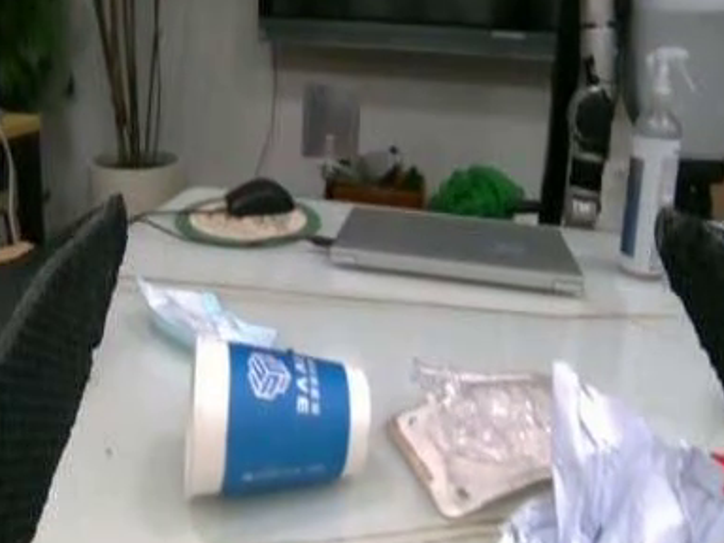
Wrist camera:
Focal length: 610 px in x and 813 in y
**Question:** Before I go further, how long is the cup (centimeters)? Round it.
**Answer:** It's about 12 cm long.

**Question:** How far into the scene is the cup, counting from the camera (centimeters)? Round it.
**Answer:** Looks like 40 cm.

